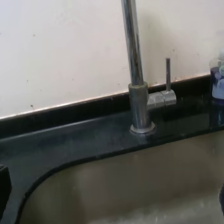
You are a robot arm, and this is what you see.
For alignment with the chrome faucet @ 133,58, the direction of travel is right.
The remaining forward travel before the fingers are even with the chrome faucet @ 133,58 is 323 mm.
